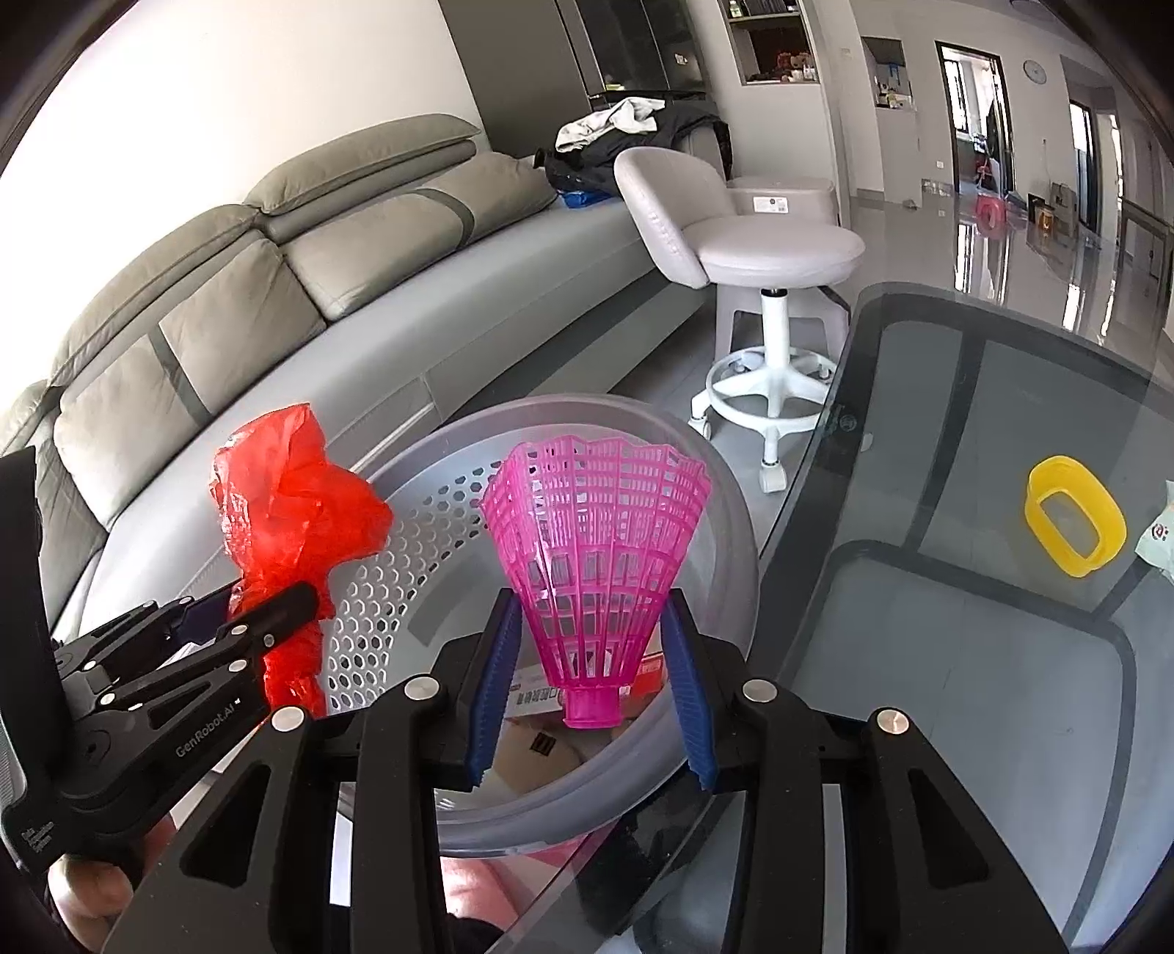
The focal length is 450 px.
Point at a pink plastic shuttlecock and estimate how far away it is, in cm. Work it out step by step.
Position in the image: (599, 551)
Opposite edges: (492, 538), (663, 603)
Size in the image = √((663 - 492)² + (603 - 538)²) = 183 px
Actual size ≈ 4.5 cm
Depth = focal length · actual size / size in the image = 450 · 4.5 / 183 = 11.1 cm
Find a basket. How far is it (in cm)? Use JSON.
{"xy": [412, 544], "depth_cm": 31.4}
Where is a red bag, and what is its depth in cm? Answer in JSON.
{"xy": [294, 507], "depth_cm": 15.1}
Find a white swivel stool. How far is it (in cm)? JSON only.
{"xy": [764, 257], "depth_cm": 53.1}
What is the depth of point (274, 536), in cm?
14.6
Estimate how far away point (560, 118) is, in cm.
114.5
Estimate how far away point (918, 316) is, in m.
0.325
